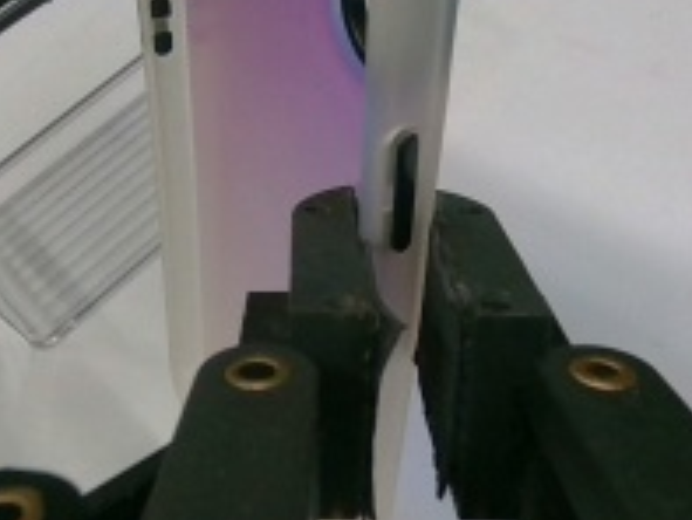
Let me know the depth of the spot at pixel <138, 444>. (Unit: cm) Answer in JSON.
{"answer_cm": 24.7}
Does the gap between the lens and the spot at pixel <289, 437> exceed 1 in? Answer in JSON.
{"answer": true}
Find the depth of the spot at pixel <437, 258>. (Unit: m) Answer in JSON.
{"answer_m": 0.090}
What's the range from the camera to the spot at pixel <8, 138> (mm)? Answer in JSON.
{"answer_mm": 374}
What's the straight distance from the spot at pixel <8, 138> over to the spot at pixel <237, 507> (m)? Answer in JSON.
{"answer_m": 0.367}
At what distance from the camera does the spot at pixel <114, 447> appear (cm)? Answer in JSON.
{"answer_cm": 24.9}
